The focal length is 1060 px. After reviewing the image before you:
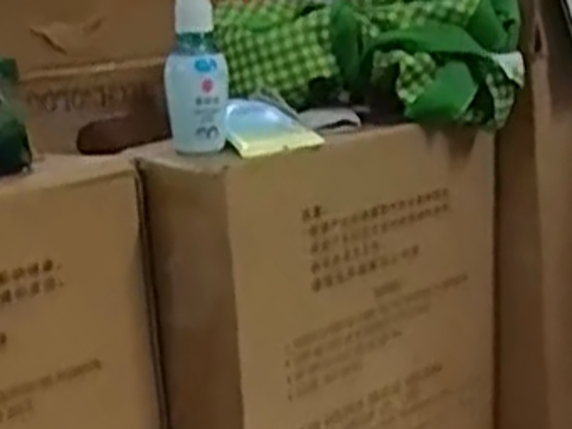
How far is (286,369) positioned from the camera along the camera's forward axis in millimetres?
673

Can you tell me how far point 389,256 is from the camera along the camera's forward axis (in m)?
0.742

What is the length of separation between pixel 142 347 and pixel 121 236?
76mm

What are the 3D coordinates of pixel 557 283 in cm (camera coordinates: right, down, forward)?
(20.7, 5.3, 82.2)

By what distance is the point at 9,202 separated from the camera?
23.60 inches

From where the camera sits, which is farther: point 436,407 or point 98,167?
point 436,407

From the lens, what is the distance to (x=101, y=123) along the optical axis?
0.893 m

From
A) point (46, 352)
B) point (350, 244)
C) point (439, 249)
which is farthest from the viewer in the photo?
point (439, 249)

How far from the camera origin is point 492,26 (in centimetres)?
75.1

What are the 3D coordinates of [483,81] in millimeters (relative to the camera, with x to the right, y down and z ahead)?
(137, -92, 743)

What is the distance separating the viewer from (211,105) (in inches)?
26.50

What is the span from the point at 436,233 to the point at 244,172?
8.10 inches

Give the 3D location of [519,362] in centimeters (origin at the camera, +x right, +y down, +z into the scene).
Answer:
(18.3, 11.6, 84.4)

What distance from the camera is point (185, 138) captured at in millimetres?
674

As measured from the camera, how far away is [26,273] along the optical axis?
23.71 inches

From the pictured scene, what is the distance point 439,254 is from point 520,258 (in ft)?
0.256

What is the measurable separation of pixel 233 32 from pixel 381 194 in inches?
6.77

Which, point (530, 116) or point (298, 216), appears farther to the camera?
point (530, 116)

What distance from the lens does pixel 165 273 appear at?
2.269ft

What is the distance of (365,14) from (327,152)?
135 millimetres

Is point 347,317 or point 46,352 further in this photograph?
point 347,317

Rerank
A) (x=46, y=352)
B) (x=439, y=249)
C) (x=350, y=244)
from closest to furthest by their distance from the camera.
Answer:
1. (x=46, y=352)
2. (x=350, y=244)
3. (x=439, y=249)

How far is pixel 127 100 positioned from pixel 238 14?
0.147 m
